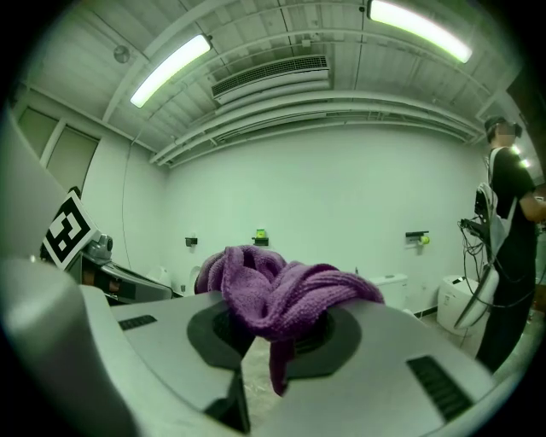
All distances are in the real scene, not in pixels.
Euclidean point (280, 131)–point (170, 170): 2.7 m.
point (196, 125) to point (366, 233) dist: 3.0 m.
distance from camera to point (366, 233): 1.3 m.
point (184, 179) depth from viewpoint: 2.3 m.
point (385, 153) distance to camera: 1.4 m.
